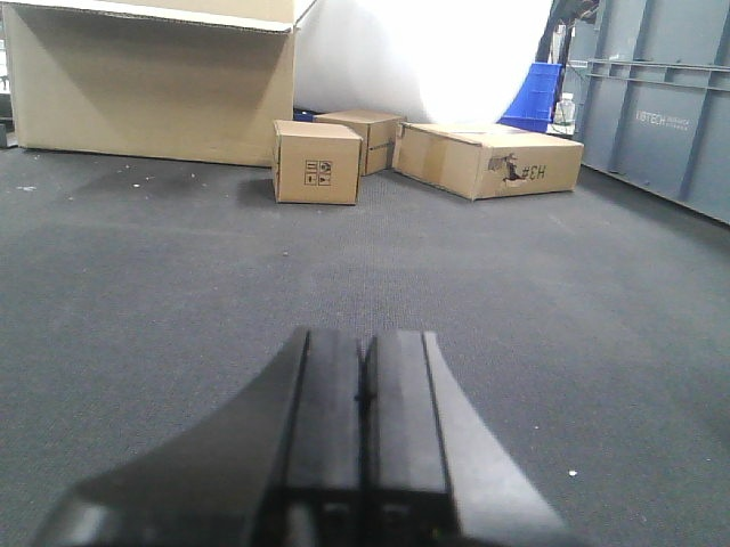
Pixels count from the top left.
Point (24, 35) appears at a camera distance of 868 mm.
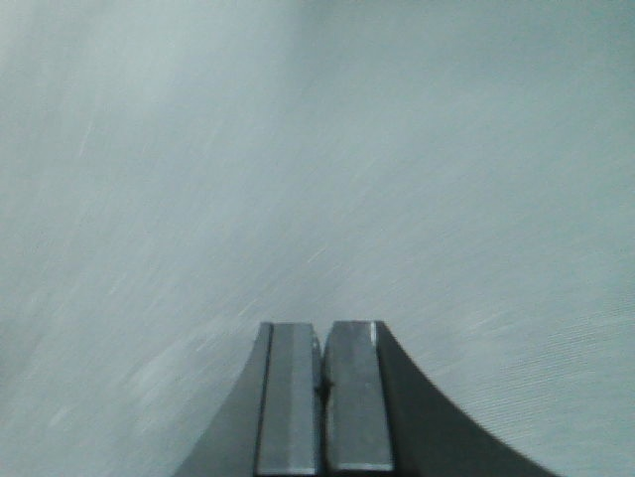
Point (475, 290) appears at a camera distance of 300 mm.
